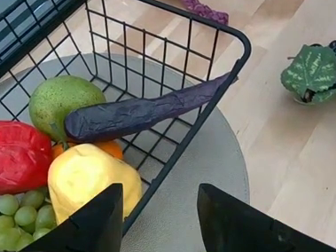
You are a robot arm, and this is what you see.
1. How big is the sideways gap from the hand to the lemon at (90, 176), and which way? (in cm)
Around 4.0 centimetres to the left.
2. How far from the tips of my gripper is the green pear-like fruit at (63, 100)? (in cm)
Around 20.8 centimetres to the green pear-like fruit at (63, 100).
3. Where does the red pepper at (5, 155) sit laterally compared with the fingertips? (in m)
Maybe 0.122 metres to the left.
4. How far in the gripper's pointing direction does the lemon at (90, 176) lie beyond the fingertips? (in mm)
About 88 millimetres.
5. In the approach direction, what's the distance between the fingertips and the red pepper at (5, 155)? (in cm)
14.0 centimetres ahead.
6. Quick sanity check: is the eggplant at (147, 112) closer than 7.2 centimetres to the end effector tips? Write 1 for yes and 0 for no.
0
